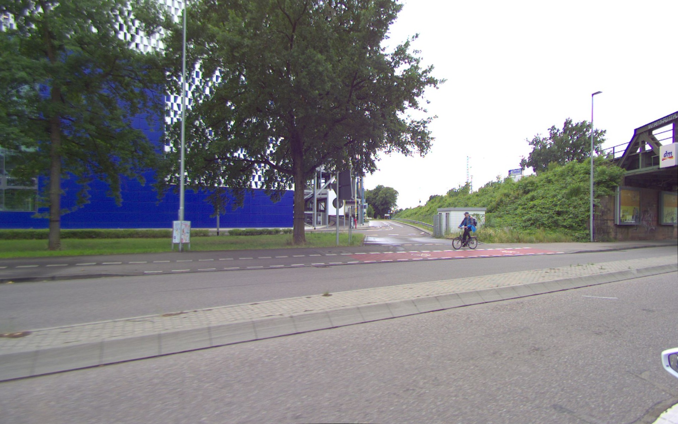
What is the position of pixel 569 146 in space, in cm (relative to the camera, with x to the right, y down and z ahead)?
(4487, -1281, 6837)

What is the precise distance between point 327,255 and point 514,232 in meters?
15.0

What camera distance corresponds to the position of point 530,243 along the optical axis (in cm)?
2031

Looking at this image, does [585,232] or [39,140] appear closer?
[39,140]

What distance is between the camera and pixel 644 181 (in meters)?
32.5

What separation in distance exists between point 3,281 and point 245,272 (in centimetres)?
558

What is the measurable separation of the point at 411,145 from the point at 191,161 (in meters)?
13.2

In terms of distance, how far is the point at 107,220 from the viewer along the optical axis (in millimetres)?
34354

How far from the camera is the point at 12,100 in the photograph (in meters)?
15.2

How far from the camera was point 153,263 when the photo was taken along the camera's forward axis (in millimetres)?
11084

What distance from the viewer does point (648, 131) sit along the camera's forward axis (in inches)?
1027

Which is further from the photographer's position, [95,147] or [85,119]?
[95,147]

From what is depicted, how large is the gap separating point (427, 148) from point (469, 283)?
51.7 feet

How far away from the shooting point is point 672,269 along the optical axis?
1009 centimetres

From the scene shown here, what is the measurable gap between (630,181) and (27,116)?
142 ft

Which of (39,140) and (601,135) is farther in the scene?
(601,135)

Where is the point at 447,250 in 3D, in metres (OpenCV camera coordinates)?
(4.98, 1.62, 16.38)

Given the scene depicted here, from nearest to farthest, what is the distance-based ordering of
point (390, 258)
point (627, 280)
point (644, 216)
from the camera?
1. point (627, 280)
2. point (390, 258)
3. point (644, 216)

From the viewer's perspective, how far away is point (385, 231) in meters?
35.3

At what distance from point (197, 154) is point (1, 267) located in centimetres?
896

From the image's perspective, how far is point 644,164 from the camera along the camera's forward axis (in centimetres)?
2599

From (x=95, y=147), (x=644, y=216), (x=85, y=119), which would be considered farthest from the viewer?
(x=644, y=216)

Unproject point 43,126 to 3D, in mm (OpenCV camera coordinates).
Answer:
(-13700, -3883, 16012)
